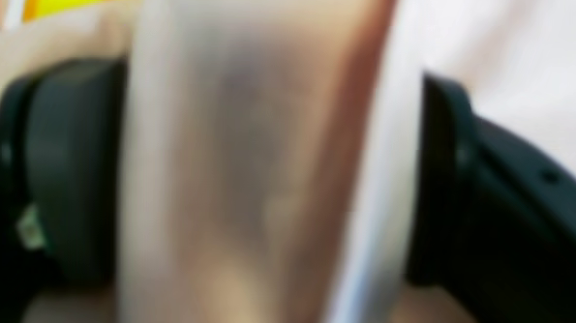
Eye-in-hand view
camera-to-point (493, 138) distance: 0.08 meters.
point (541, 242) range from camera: 0.07 meters.
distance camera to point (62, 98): 0.08 meters.
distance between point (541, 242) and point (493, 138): 0.02 meters.
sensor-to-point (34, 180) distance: 0.08 meters.
